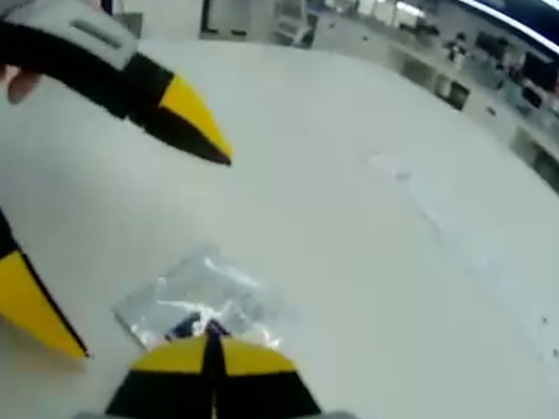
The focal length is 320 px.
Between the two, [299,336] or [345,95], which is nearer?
[299,336]

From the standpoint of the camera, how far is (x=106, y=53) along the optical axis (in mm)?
111

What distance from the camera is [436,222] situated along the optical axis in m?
0.255

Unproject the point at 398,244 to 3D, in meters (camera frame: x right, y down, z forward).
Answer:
(0.087, 0.025, 0.216)

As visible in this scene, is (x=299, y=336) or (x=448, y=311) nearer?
(x=299, y=336)

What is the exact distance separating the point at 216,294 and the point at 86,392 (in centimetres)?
7.6

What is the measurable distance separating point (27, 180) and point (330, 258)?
0.204m

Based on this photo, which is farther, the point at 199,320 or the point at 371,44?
the point at 371,44

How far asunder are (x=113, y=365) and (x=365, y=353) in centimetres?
11.6

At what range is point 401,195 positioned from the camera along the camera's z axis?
0.271 meters

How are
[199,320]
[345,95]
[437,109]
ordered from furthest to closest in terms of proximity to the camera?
1. [437,109]
2. [345,95]
3. [199,320]

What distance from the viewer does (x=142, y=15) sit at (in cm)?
150.3

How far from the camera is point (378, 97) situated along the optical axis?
52.8cm

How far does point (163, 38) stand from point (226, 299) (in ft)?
6.556

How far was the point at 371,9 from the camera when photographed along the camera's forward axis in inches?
154.06

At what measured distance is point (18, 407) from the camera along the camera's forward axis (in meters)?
0.072

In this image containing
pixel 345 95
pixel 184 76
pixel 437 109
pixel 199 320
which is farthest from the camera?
pixel 437 109

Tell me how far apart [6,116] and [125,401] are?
0.295 metres

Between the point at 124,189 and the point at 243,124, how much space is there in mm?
144

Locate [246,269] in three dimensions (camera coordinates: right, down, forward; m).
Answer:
(-0.017, 0.031, 0.164)

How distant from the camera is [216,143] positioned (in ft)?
0.492

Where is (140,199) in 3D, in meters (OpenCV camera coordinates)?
(-0.084, -0.006, 0.179)

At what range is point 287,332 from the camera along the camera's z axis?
5.57 inches
